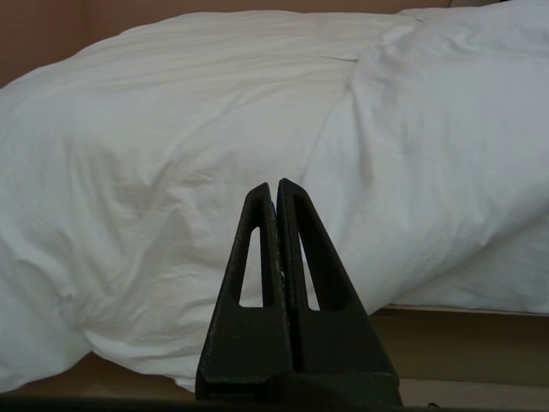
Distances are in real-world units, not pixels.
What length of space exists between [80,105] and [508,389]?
96.1 cm

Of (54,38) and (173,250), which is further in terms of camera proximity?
(54,38)

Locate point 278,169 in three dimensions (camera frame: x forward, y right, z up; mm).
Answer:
(512, 5, 50)

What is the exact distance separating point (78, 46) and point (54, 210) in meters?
2.204

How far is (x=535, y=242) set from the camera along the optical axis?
0.562m

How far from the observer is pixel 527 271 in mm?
588

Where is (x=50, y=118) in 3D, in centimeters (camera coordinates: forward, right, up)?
(52.2, -33.1, 12.9)

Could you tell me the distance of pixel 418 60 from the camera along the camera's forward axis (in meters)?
0.675

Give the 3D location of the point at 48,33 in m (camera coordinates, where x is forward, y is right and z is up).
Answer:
(1.929, -1.232, 0.942)

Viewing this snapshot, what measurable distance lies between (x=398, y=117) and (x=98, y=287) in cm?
48.7

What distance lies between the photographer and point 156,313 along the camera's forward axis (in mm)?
534

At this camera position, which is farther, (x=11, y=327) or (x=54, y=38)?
(x=54, y=38)

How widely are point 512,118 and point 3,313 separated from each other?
2.431 ft

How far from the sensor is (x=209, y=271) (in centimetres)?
51.9

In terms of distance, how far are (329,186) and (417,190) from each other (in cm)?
10.6

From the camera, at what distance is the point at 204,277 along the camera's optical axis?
52.1 centimetres

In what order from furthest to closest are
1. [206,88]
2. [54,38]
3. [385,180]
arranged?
[54,38], [206,88], [385,180]

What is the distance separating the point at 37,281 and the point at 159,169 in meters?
0.237

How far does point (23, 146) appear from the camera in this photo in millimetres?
507

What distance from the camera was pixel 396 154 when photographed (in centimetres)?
49.7

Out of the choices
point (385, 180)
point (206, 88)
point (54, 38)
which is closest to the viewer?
point (385, 180)

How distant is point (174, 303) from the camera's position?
0.525 metres

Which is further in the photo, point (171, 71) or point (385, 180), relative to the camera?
point (171, 71)
